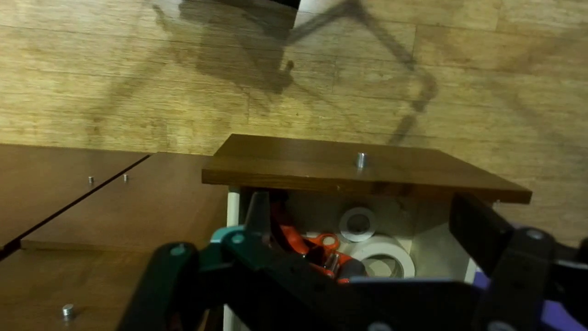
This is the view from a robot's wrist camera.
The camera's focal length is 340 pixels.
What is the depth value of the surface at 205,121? 131.4 centimetres
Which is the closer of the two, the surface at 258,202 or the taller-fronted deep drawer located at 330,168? The surface at 258,202
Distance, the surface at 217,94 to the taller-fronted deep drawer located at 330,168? 100.3 centimetres
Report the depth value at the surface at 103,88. 125.8 centimetres
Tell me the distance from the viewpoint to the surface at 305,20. 124.7 centimetres
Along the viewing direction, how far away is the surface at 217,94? 129.2 centimetres
